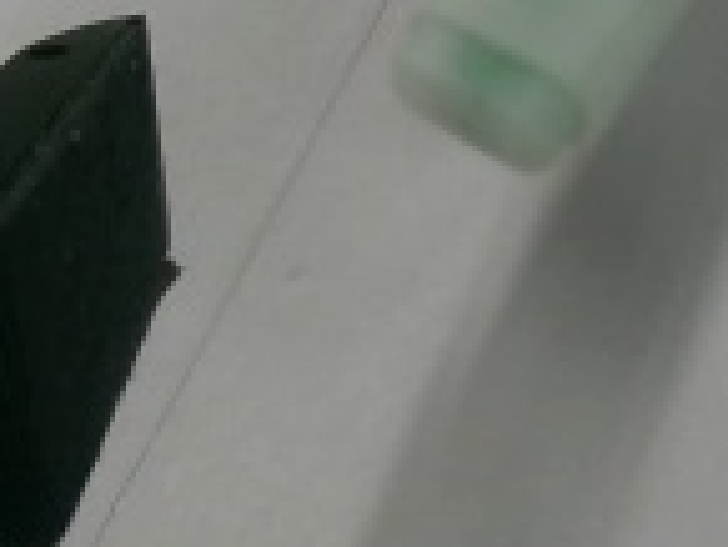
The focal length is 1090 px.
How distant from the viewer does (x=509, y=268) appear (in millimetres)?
161

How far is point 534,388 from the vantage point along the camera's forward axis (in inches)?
6.10

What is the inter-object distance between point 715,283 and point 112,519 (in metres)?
0.094

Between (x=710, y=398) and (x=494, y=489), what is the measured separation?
32 millimetres

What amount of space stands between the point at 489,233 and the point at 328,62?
0.133 feet

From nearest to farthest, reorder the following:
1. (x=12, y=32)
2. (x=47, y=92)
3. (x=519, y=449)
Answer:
1. (x=47, y=92)
2. (x=519, y=449)
3. (x=12, y=32)

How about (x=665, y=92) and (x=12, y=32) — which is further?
(x=12, y=32)

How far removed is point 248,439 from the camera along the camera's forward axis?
16.2cm

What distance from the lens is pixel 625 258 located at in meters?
0.157

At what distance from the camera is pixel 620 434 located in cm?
15.0

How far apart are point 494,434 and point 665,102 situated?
0.056 m

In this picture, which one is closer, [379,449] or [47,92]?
[47,92]

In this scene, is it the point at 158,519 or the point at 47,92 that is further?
the point at 158,519

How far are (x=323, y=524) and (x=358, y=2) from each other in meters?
0.084

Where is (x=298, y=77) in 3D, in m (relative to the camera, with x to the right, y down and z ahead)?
(-0.011, -0.032, 0.178)

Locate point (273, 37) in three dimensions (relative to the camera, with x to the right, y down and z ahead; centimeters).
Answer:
(-1.5, -4.0, 18.2)

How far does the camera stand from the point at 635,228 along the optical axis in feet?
0.520

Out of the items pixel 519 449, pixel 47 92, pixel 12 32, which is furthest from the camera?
pixel 12 32

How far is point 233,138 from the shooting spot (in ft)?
0.583

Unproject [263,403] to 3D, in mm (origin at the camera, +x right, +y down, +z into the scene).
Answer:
(-15, 19, 163)

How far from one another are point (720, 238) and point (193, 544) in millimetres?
87

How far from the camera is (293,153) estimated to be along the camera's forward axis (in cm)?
17.4

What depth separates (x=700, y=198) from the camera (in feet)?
0.516
